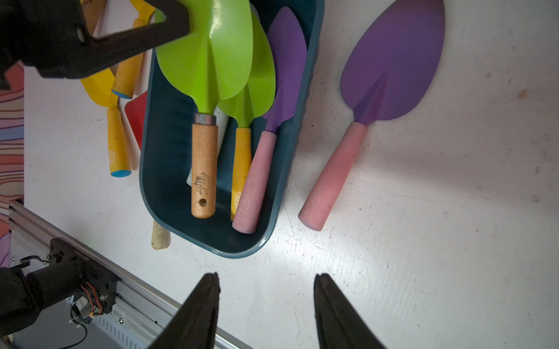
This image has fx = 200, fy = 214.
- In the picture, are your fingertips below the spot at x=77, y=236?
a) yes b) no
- a)
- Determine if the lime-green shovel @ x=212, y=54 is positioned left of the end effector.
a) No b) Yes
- b)
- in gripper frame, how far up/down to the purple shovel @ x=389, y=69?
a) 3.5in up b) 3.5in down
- a)
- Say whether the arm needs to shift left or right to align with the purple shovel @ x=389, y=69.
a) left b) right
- b)
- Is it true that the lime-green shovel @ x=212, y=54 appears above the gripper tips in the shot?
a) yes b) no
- a)
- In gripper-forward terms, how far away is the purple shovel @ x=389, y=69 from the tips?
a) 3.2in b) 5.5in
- b)
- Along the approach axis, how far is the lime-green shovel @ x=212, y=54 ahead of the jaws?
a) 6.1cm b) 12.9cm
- b)
